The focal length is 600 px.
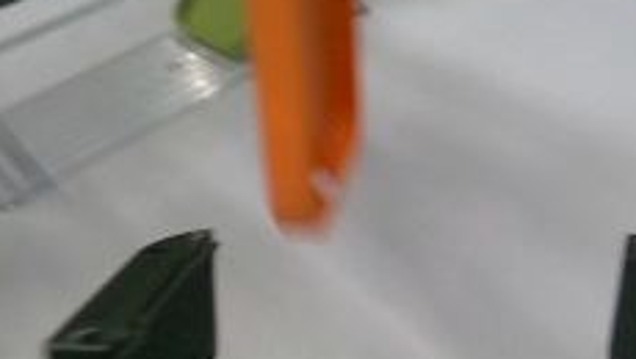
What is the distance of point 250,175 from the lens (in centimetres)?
29.1

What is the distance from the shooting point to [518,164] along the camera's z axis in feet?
0.873

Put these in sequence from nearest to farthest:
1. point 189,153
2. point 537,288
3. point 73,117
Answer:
point 537,288 → point 189,153 → point 73,117

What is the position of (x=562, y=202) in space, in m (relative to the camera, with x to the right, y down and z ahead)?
(0.102, 0.010, 0.244)

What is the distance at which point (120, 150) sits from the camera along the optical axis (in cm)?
32.3

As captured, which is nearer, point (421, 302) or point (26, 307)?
point (421, 302)

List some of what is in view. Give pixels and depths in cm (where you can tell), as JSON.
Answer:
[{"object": "orange phone case", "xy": [297, 45]}, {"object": "tray", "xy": [20, 86], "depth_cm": 36.2}]

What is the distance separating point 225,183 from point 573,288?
162mm

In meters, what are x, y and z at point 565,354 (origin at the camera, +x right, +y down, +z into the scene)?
(0.083, 0.059, 0.194)

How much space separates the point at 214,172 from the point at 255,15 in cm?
18.5

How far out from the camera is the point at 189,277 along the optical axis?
8.3cm

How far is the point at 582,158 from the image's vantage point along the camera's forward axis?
261mm

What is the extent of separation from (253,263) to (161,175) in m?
0.082

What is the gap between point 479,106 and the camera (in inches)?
11.88

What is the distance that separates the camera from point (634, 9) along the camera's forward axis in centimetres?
34.7

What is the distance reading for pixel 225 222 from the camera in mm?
270

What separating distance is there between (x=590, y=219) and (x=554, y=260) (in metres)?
0.027

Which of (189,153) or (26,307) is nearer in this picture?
(26,307)
